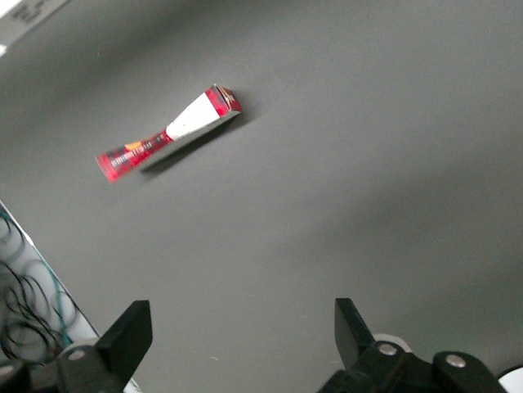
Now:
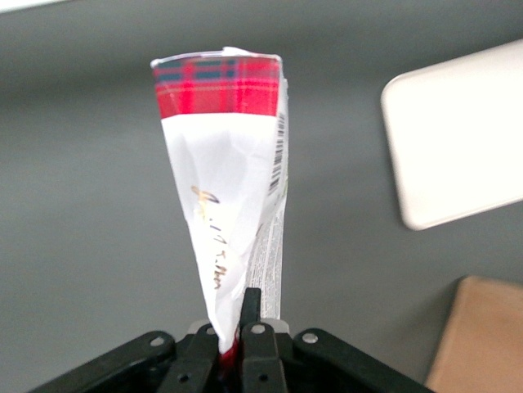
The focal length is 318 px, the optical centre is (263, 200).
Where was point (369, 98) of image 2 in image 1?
out of view
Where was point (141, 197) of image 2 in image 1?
[284, 88]
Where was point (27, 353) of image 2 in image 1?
[221, 273]
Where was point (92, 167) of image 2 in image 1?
[231, 73]
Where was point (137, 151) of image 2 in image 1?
[268, 41]
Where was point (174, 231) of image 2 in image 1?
[324, 112]
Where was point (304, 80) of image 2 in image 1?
out of view
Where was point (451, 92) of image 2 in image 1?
out of view
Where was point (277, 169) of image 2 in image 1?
moved
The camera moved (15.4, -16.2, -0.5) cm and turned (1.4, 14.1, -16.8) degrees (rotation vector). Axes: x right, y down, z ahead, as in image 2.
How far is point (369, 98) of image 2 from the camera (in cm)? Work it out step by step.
In image 1: out of view, so can't triangulate
Estimated depth ≈ 51.2 cm
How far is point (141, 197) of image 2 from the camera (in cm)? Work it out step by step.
In image 1: (284, 88)
Lens distortion: small
Without the rotation = (284, 88) rotated by (-1.4, -14.1, 16.8) degrees = (237, 96)
Disparity in y = 96 - 197 = -101 px
Pixels from centre = 96 - 200 = -104 px
Depth = (focal length × move down - pixels from centre × move ahead) / disparity = (318 × (-16.2) - (-104) × (-0.5)) / (-101) = (-5151.6 - 52) / (-101) = -5203.6 / (-101) = 51.5 cm
